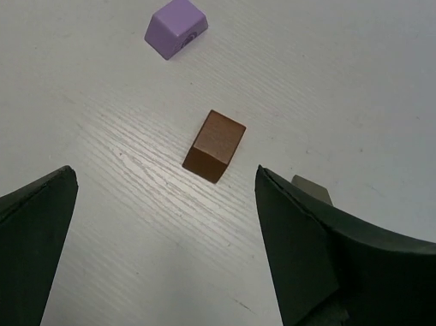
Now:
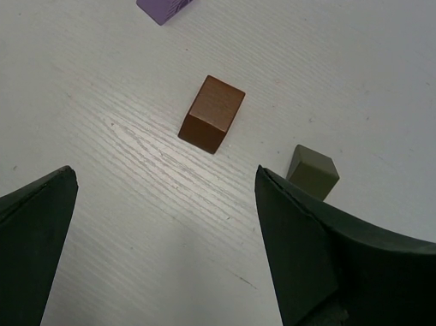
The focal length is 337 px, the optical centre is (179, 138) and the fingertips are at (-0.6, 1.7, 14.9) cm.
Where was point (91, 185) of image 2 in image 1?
[99, 212]
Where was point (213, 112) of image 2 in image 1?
[215, 145]
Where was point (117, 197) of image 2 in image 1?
[124, 223]
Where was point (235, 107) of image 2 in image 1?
[237, 140]
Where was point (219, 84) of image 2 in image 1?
[222, 118]
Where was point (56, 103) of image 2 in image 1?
[68, 133]
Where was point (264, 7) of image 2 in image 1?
[264, 43]
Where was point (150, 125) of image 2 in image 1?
[156, 155]
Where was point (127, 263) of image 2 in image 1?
[132, 288]
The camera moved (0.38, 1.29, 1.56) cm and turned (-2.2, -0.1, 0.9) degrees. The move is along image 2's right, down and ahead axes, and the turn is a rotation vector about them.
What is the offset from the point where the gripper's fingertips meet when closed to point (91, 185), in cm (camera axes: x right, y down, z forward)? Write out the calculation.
Same point in image 1: (99, 212)
Lens distortion: small
Without the rotation = (99, 212) rotated by (2.2, 0.1, -0.9) degrees = (101, 200)
Disparity in y = 200 − 185 = 15 px
Pixels from centre = 200 − 138 = 62 px
Depth = (focal length × move down − pixels from centre × move ahead) / disparity = (337 × 1.29 − 62 × 1.56) / 15 = (434.73 − 96.72) / 15 = 338.01 / 15 = 22.5 cm
Right of the camera = (x − centre x) × depth / focal length = (91 − 179) × 22.5 / 337 = -5.9 cm
Down from the camera = (y − centre y) × depth / focal length = (185 − 138) × 22.5 / 337 = 3.1 cm
From the fingertips = (right, down, depth) − fingertips = (-5.9, 3.1, 22.5) − (-0.6, 1.7, 14.9) = (-5.3, 1.4, 7.6) cm
Between the fingers? no
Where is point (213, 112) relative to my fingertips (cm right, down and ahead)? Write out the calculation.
Same point in image 1: (215, 145)
Lens distortion: small
Without the rotation = (215, 145) rotated by (2.2, 0.1, -0.9) degrees = (216, 131)
Disparity in y = 131 − 112 = 19 px
Pixels from centre = 131 − 138 = -7 px
Depth = (focal length × move down − pixels from centre × move ahead) / disparity = (337 × 1.29 − (-7) × 1.56) / 19 = (434.73 − (-10.92)) / 19 = 445.65 / 19 = 23.5 cm
Right of the camera = (x − centre x) × depth / focal length = (213 − 179) × 23.5 / 337 = 2.4 cm
Down from the camera = (y − centre y) × depth / focal length = (112 − 138) × 23.5 / 337 = -1.8 cm
From the fingertips = (right, down, depth) − fingertips = (2.4, -1.8, 23.5) − (-0.6, 1.7, 14.9) = (3.0, -3.5, 8.6) cm
Between the fingers? no
